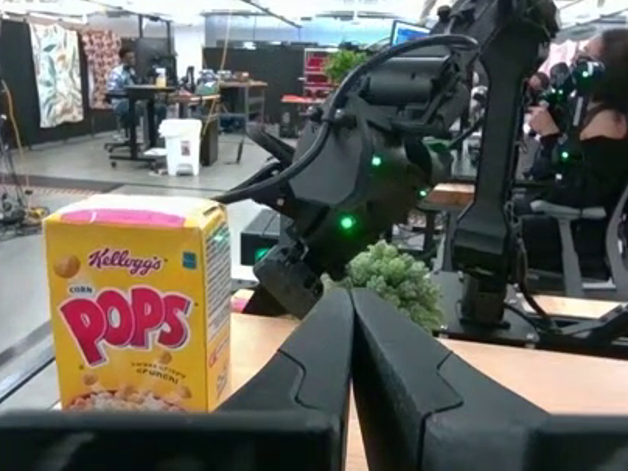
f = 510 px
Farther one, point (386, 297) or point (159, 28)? Point (159, 28)
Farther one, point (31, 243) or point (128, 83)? Point (128, 83)
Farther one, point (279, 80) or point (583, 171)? Point (279, 80)
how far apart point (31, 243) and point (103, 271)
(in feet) 11.9 feet
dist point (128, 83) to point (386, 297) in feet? 16.2 feet
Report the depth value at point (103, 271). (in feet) 0.7 feet
